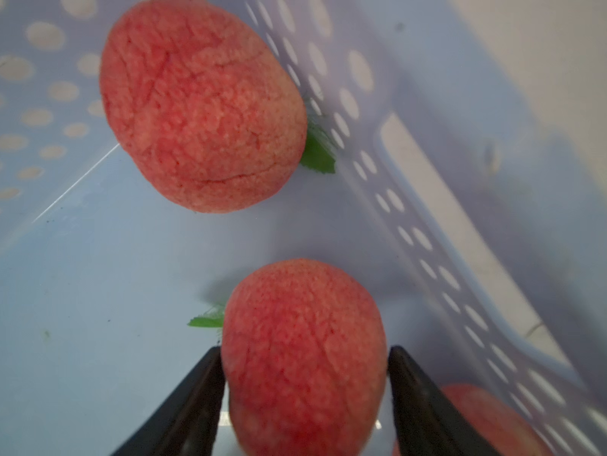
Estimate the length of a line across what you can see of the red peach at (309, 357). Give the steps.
True size ≈ 5.4 cm
Endpoints: (221, 357), (387, 357)
Apparent size = 387 − 221 = 166 px
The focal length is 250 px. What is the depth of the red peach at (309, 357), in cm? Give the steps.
Distance from the camera = focal length × true size / apparent size = 250 × 5.4 / 166 = 8.1 cm
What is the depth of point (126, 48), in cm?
6.7
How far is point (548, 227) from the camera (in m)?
0.04
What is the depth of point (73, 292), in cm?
13.3
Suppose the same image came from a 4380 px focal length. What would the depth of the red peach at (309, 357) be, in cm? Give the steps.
Distance from the camera = focal length × true size / apparent size = 4380 × 5.4 / 166 = 142.5 cm
